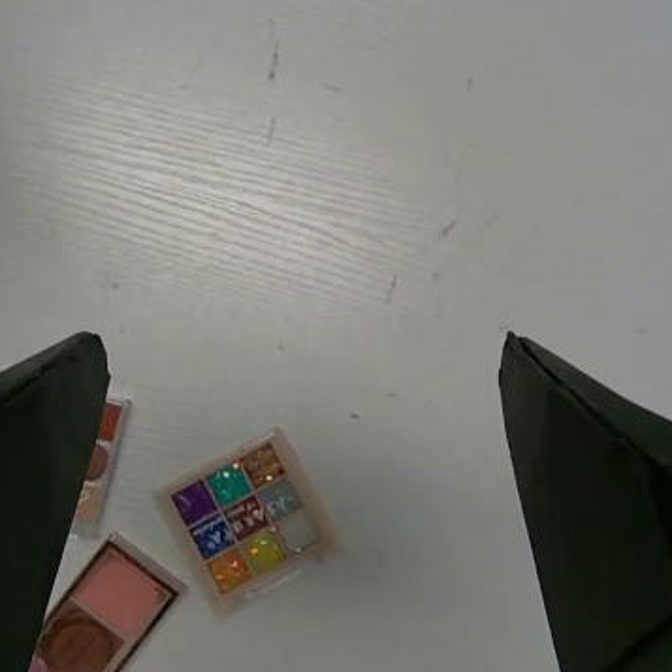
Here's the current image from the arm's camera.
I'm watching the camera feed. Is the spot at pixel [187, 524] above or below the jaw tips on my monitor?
below
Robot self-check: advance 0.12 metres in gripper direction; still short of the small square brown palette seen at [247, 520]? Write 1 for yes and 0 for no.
0
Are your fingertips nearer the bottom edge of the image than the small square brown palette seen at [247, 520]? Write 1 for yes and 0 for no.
0
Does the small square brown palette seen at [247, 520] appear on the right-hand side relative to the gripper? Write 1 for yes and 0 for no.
0
